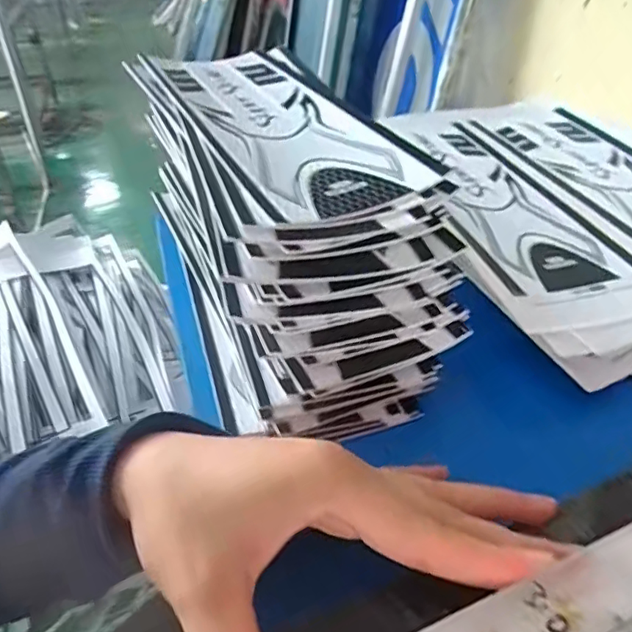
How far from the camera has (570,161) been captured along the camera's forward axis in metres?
0.487

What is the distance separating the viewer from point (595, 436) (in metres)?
0.317

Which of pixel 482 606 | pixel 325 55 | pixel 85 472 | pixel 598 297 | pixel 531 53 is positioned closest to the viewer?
pixel 482 606

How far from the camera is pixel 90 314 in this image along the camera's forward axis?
2.435 ft

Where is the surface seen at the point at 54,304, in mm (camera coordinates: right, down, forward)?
(-333, -14, 715)

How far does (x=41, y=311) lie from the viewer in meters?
0.708

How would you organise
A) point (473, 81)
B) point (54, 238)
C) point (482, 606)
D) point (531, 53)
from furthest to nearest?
point (473, 81)
point (531, 53)
point (54, 238)
point (482, 606)

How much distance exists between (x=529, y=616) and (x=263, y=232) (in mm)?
170

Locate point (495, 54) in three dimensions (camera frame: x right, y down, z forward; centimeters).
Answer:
(49.0, -71.5, 153.7)

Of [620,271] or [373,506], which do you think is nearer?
[373,506]

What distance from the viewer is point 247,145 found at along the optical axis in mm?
314

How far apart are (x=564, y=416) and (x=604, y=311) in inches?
2.62

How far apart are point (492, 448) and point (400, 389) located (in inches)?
2.93

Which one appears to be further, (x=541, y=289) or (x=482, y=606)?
(x=541, y=289)

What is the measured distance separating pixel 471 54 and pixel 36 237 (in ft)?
4.121

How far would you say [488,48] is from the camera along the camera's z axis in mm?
1524

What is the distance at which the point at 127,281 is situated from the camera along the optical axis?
78.7 centimetres

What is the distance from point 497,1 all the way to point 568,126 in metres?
1.119

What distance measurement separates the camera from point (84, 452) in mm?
235

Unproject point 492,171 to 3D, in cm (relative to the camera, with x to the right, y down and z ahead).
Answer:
(14.5, -11.9, 46.5)

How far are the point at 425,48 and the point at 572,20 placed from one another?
484mm

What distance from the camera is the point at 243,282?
23.7 cm
